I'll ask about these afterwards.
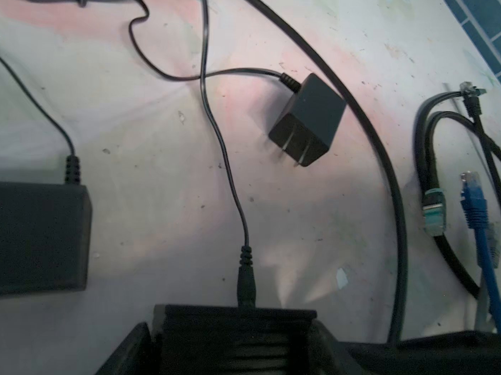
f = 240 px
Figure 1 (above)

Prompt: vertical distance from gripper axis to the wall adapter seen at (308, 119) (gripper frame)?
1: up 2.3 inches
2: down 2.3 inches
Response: 1

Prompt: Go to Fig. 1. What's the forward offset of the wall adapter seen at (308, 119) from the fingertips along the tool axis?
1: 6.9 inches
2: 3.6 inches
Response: 2

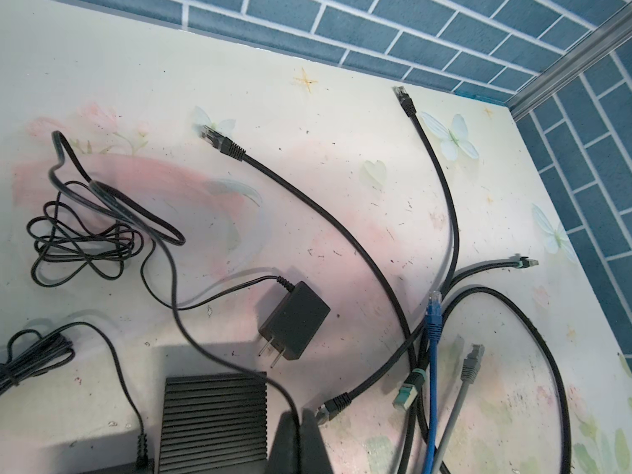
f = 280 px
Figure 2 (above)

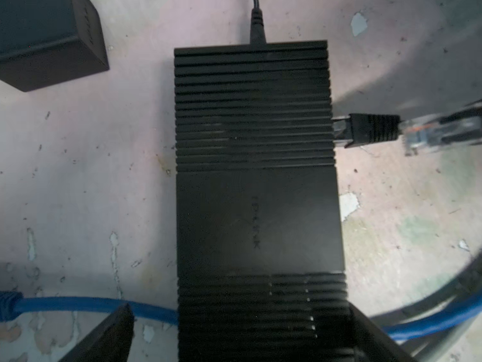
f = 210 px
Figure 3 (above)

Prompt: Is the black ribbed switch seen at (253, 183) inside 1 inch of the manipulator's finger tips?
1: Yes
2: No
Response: 2

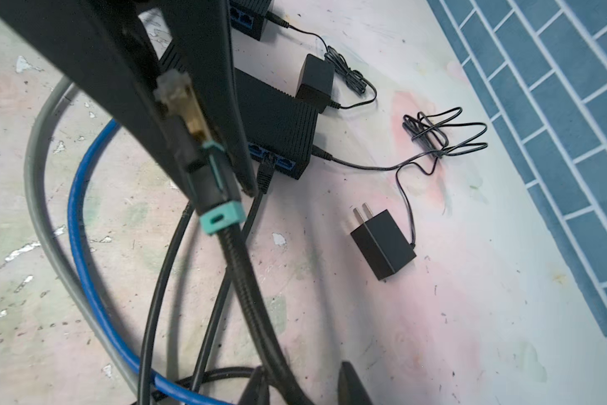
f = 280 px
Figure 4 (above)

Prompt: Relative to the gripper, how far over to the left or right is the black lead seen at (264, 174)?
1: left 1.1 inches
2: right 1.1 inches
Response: 1

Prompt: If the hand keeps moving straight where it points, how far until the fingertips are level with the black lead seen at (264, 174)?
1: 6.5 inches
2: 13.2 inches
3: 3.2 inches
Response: 1

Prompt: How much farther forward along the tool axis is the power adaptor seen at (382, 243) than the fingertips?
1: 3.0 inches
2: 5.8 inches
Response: 2

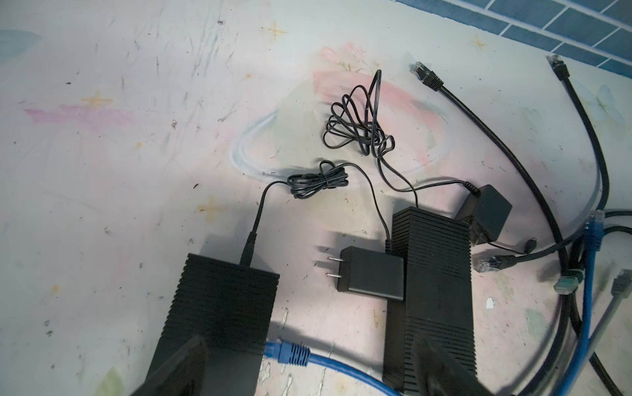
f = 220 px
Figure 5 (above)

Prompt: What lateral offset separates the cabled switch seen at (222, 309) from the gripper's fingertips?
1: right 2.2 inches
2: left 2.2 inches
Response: 2

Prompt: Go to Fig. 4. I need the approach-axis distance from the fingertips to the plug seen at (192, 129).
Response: 0.7 inches

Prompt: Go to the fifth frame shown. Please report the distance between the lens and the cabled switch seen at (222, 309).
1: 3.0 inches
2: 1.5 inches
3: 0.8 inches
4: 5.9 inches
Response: 4

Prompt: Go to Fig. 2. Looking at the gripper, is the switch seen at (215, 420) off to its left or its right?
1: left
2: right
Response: 1

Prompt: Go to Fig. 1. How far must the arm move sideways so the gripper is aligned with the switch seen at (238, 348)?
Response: right 0.2 inches

